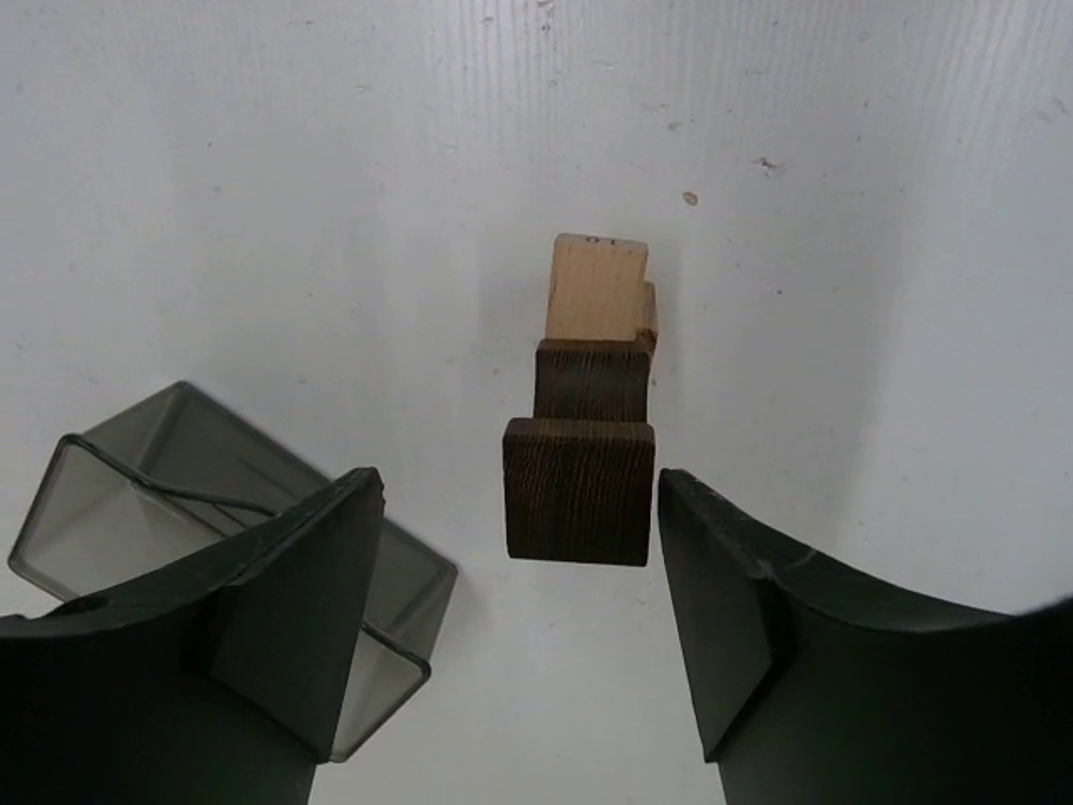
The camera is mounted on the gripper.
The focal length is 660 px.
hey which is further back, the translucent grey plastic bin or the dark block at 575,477 the translucent grey plastic bin
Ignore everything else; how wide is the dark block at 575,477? 2.9 centimetres
